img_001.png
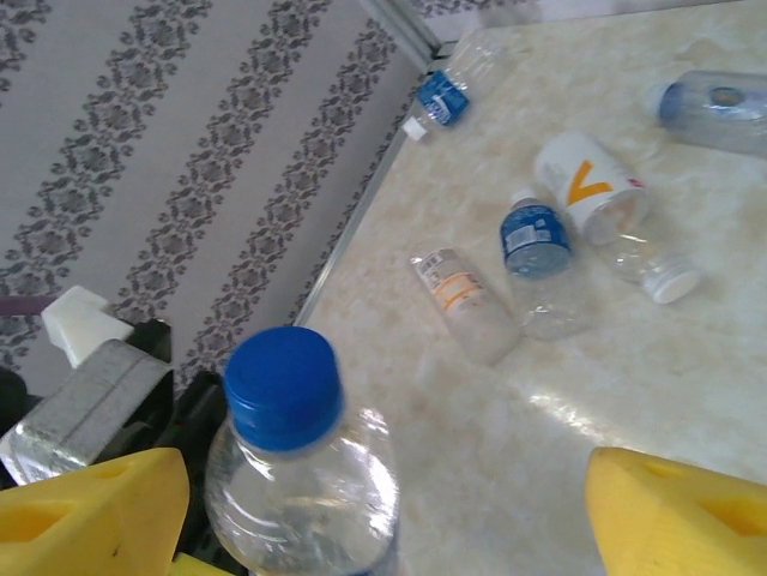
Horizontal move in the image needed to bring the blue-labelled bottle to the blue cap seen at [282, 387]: left.
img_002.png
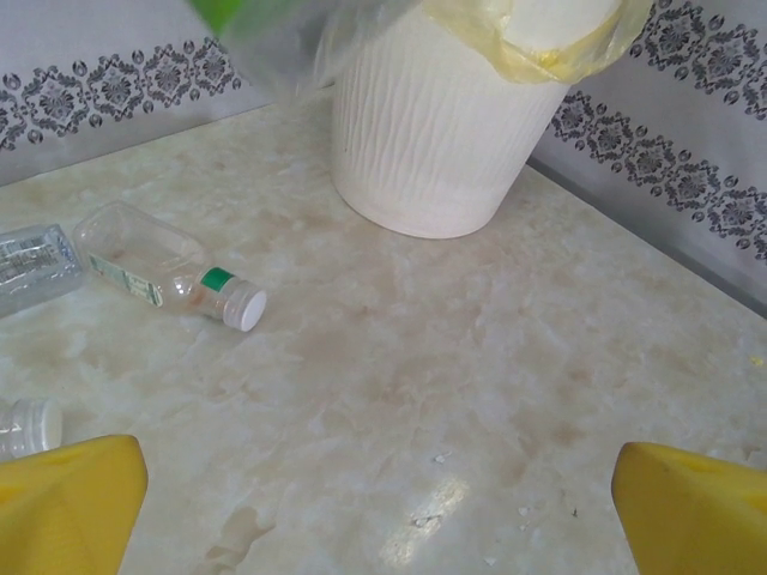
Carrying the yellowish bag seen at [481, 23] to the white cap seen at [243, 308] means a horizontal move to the left in the frame.
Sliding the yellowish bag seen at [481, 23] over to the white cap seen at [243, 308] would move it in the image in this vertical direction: down.
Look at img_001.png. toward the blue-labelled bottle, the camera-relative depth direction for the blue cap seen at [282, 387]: farther
